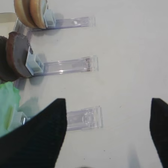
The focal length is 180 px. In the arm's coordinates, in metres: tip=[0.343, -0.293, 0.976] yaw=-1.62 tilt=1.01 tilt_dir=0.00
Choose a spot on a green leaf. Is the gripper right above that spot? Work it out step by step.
Green leaf: at (2, 108)
Where the gripper would land: (116, 165)
Offset right in the picture ≈ -0.163 m
Offset up in the picture ≈ 0.065 m
Picture right, in the arm's axes = (cos(yaw), sin(yaw)) = (cos(-1.62), sin(-1.62)) = (-0.049, -0.999)
Picture up, in the arm's axes = (-sin(yaw), cos(yaw)) = (0.999, -0.049)
Move = offset right × picture right + offset up × picture up = -0.163 × (-0.049, -0.999) + 0.065 × (0.999, -0.049) = (0.073, 0.160) m
New position = tip + move = (0.343, -0.293) + (0.073, 0.160) = (0.416, -0.133) m
Distance to move = √(0.073² + 0.160²) = 0.176 m
Lined up (within 0.02 m)? 0.176 ≥ 0.02, so no
